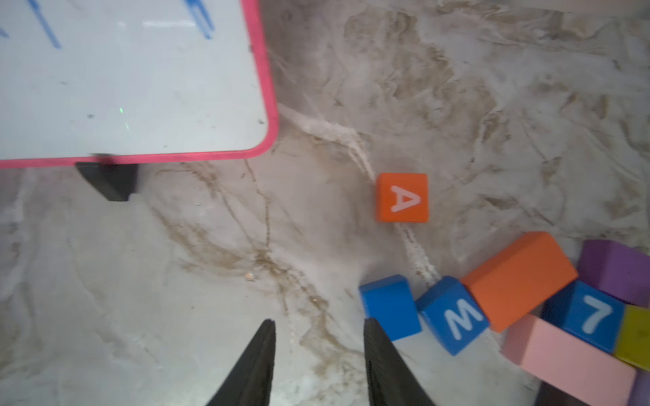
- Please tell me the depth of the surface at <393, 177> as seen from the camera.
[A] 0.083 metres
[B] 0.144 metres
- [B]
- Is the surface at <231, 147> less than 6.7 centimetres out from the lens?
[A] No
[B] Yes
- [A]
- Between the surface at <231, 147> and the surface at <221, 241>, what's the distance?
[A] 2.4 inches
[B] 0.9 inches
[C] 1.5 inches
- [A]
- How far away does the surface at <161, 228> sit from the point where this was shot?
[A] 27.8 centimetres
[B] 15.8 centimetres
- [B]
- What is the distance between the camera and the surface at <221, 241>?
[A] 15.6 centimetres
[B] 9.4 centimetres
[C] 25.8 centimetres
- [A]
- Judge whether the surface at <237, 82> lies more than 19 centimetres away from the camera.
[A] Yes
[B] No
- [B]
